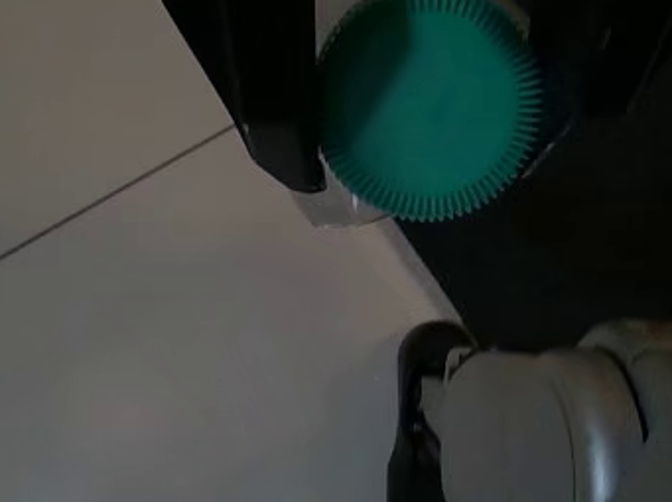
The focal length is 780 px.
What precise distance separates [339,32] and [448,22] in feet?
0.04

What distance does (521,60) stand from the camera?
95 millimetres

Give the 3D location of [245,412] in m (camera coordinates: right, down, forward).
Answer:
(-0.066, 0.118, 0.564)

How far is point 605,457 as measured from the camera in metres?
0.20

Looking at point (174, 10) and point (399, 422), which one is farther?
point (399, 422)

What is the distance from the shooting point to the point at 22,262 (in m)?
0.60

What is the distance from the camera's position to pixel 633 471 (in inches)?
7.45

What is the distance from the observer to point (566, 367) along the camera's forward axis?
0.23 metres

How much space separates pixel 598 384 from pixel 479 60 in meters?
0.14

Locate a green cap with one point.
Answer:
(426, 73)

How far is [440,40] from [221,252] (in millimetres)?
515

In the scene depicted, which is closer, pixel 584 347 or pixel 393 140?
pixel 393 140

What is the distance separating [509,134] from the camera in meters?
0.10

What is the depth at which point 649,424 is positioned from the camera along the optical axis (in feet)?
0.64

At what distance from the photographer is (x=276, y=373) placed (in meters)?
0.57

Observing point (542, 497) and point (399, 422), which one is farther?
point (399, 422)

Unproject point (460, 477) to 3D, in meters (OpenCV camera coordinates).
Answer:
(0.048, 0.089, 0.301)

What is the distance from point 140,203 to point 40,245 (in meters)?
0.08
